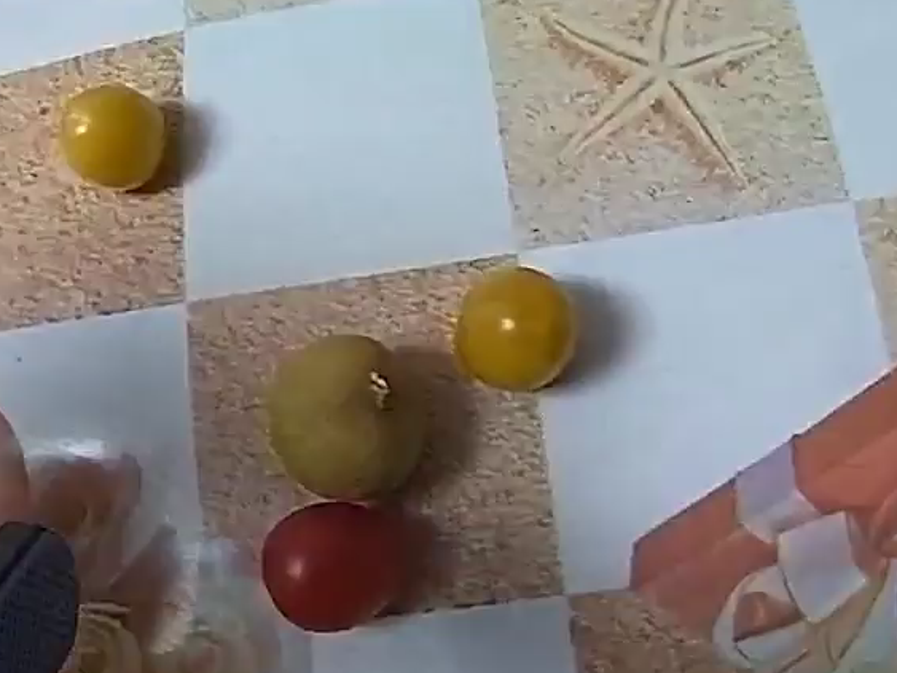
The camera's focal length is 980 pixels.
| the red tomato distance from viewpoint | 15 centimetres |
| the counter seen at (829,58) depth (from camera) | 19 centimetres |
